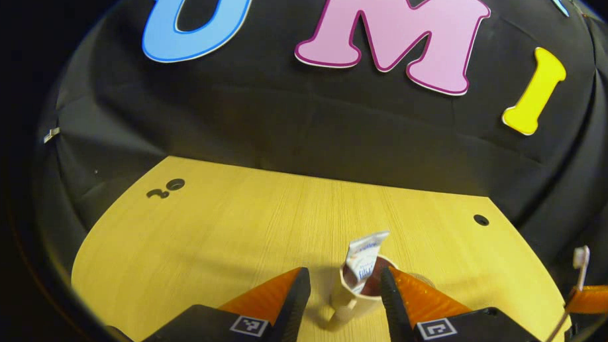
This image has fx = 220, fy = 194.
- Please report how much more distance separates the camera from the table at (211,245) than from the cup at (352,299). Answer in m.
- 0.146 metres
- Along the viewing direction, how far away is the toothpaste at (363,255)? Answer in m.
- 0.189 metres
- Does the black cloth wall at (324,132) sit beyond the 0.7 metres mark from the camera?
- no
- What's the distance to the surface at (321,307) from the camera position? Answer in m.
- 0.242 metres
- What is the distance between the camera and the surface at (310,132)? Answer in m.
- 0.464 metres
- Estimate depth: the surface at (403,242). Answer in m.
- 0.357 metres
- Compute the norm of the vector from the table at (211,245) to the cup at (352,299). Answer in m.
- 0.261 metres
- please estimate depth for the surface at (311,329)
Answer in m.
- 0.209 metres
